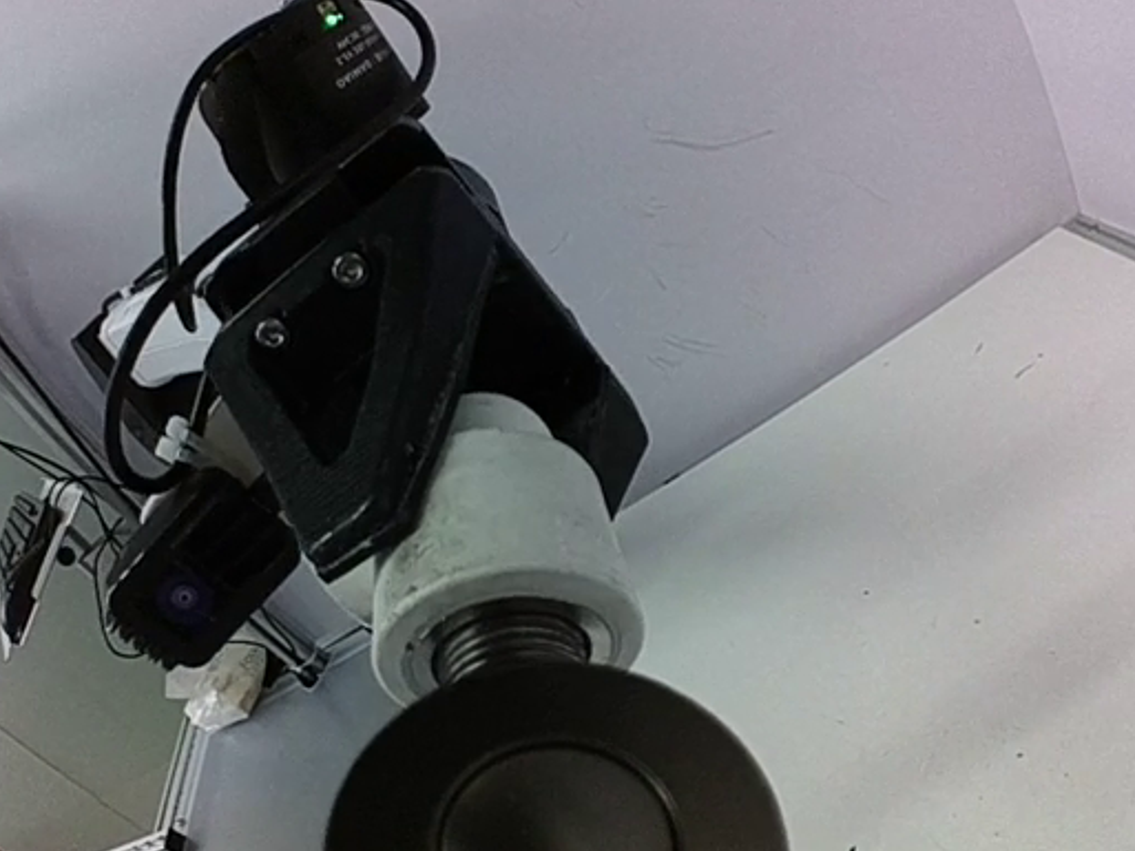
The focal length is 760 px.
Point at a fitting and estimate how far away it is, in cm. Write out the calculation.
Position in the image: (514, 527)
Opposite edges: (376, 560), (612, 520)
Size in the image = √((612 − 376)² + (560 − 520)²) = 239 px
True size ≈ 3.3 cm
Depth = focal length × true size / size in the image = 760 × 3.3 / 239 = 10.5 cm
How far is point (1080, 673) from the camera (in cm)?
38.5
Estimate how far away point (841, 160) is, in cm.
66.8
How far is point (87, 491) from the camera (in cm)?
79.1
